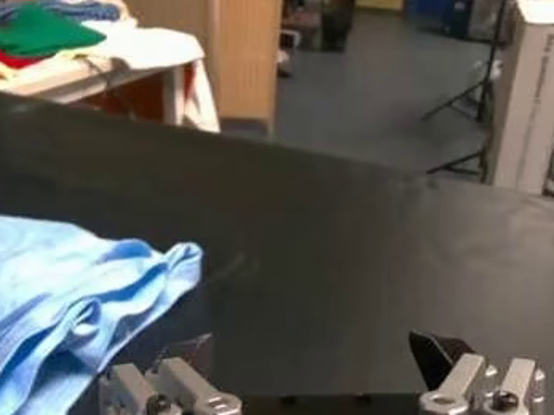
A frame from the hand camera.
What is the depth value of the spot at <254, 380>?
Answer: Roughly 32 centimeters
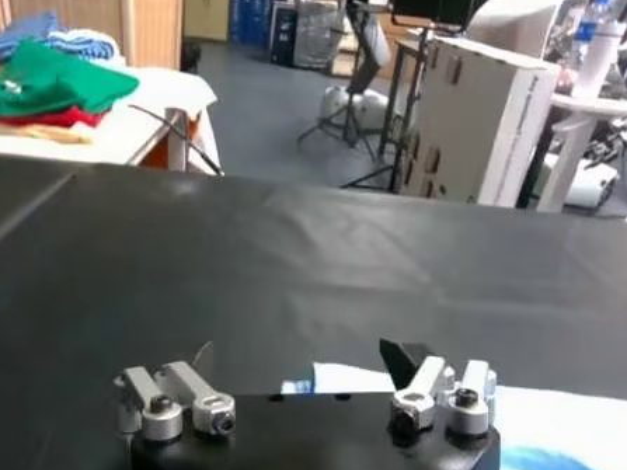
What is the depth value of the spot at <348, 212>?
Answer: Roughly 49 centimeters
